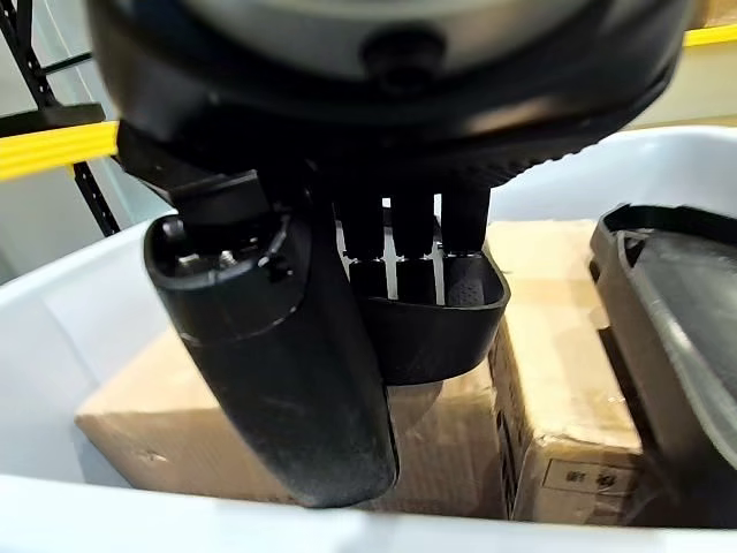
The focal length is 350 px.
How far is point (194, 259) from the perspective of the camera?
0.201ft

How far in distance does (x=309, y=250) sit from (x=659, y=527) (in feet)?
0.65

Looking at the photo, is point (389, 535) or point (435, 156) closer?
point (435, 156)

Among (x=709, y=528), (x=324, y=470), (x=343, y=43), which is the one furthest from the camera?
(x=709, y=528)

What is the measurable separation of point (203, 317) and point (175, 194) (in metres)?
0.02

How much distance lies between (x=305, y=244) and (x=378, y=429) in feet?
0.16

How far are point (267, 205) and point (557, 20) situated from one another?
47 millimetres

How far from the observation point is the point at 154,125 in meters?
0.06

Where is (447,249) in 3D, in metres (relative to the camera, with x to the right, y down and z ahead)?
(0.030, -0.014, 0.129)

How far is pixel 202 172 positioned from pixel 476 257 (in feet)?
0.32

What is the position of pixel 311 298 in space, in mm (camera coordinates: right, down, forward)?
(-10, 2, 62)

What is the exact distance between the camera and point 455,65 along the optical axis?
0.149 feet

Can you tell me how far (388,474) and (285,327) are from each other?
5.7 centimetres

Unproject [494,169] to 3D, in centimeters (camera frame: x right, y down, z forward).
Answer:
(2.4, -2.2, 6.4)

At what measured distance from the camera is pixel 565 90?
0.05 meters

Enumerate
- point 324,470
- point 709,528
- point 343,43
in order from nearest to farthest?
point 343,43 < point 324,470 < point 709,528

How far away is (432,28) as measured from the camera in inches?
1.65

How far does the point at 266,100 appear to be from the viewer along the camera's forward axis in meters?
0.05

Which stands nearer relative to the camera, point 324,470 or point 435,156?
point 435,156

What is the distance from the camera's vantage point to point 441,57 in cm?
4.5

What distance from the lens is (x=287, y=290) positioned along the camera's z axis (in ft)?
0.19

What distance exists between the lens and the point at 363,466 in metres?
0.08
